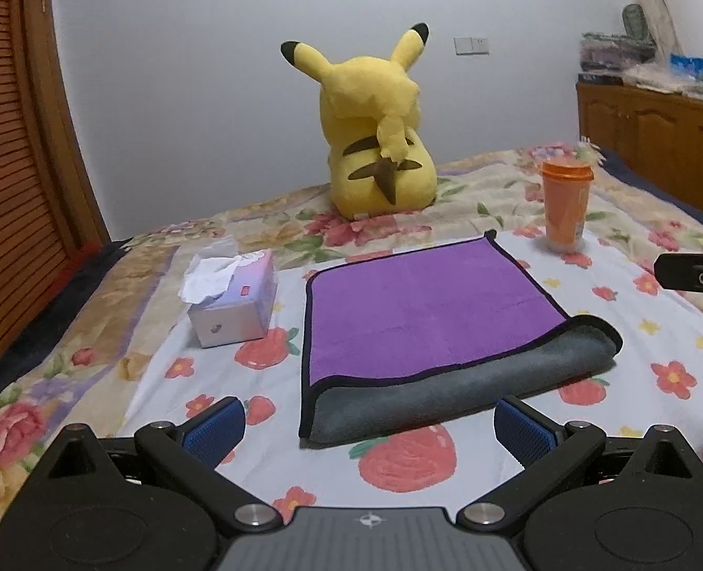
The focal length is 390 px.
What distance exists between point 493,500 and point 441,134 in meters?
1.882

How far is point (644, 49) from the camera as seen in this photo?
1191 mm

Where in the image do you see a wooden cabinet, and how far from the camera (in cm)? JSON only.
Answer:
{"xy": [682, 153], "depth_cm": 102.8}

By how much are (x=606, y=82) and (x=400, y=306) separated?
1.783 m

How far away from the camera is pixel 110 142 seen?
156.0 centimetres

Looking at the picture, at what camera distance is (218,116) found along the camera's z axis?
1.588 meters

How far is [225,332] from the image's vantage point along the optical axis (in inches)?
17.96

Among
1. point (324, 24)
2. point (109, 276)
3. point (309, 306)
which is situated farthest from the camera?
point (324, 24)

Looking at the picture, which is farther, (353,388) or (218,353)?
(218,353)

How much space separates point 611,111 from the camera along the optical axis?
4.596 ft

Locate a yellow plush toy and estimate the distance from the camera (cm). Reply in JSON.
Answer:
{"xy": [374, 127], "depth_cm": 74.7}

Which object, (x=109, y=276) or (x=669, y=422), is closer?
(x=669, y=422)

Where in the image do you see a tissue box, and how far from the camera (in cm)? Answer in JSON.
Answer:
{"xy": [233, 299], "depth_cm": 44.3}

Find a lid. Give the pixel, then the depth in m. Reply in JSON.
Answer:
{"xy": [567, 171], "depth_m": 0.460}

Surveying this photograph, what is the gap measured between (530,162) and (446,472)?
3.258 ft

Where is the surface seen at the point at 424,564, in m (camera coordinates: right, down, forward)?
(0.010, 0.040, 0.045)

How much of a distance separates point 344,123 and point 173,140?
4.042ft

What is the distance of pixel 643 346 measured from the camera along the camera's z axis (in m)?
0.316

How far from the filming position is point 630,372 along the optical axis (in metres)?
0.292

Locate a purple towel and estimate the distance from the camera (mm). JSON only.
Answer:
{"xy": [421, 310], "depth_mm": 448}

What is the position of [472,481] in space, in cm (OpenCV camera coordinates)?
(8.6, 14.1, 24.5)

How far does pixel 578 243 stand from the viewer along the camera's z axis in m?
0.508
